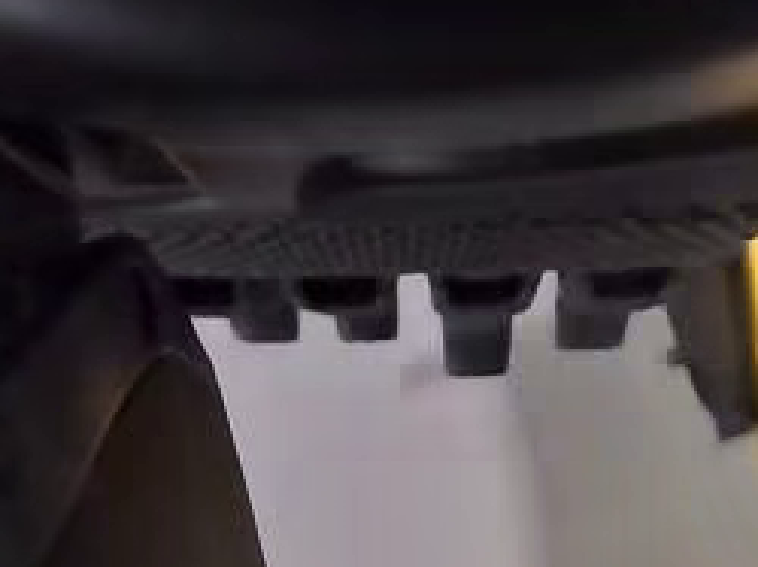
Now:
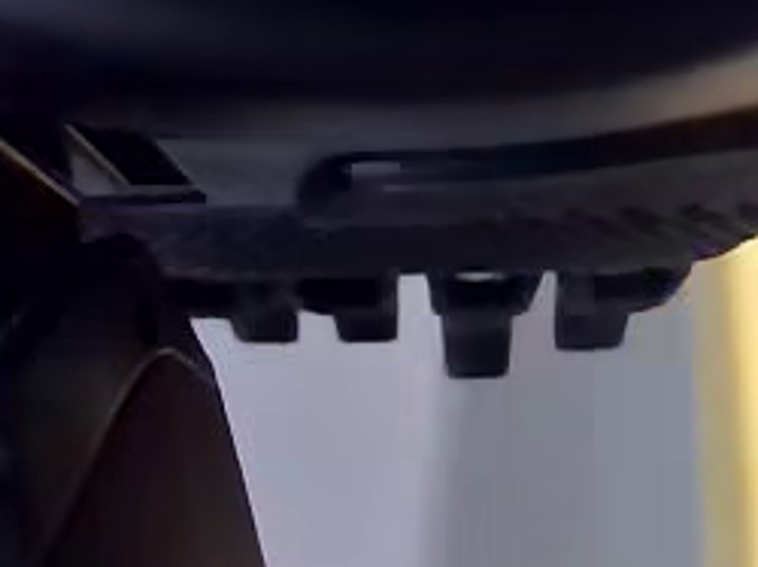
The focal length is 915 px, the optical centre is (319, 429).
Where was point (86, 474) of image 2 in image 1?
on the gripper
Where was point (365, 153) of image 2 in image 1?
on the gripper
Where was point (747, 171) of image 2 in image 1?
on the gripper
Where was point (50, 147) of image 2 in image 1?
on the gripper
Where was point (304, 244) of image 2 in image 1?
on the gripper
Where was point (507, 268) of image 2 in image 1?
on the gripper
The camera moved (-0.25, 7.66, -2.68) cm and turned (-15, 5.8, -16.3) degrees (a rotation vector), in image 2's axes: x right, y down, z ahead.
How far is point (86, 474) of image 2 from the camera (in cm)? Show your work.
Same point in image 1: it moves with the camera, so can't triangulate
Depth by eye ≈ 5.8 cm
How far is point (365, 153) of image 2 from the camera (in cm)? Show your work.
Same point in image 1: it moves with the camera, so can't triangulate
Depth by eye ≈ 6.7 cm
